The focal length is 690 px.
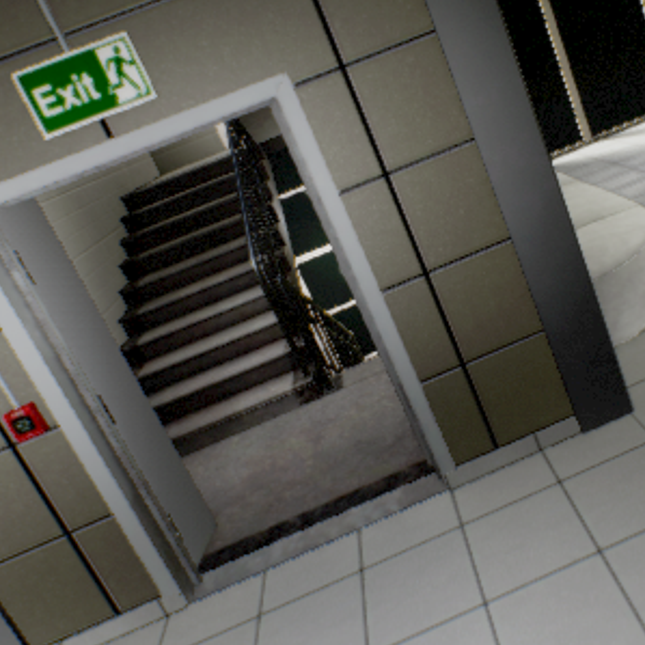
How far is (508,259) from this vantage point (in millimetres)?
3162

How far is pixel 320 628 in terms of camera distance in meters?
3.16

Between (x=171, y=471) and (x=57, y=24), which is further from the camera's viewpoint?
(x=171, y=471)

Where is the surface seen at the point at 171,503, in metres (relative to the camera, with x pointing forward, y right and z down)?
(3.97, -0.74, 0.92)

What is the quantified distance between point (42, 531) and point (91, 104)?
6.54 feet

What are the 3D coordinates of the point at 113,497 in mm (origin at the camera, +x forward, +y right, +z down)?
(3553, -919, 778)

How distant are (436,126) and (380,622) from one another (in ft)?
6.93

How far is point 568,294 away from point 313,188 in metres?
1.31

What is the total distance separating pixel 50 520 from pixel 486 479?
206 cm

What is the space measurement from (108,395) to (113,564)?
2.59 feet

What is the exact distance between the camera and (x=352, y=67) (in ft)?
9.47

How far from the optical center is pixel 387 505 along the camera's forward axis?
3.70m

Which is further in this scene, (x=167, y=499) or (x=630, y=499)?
(x=167, y=499)

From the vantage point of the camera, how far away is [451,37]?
9.19 ft

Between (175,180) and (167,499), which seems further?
(175,180)

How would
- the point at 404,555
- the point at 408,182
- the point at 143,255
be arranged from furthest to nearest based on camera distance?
the point at 143,255 → the point at 404,555 → the point at 408,182

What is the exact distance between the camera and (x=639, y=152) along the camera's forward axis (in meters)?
7.55

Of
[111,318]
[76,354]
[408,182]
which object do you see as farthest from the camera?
[111,318]

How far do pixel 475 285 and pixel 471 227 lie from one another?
28cm

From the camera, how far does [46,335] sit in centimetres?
342

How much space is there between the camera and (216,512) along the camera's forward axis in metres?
4.47

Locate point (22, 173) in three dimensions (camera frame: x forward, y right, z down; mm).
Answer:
(3068, -1200, -639)

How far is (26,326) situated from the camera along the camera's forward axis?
329cm
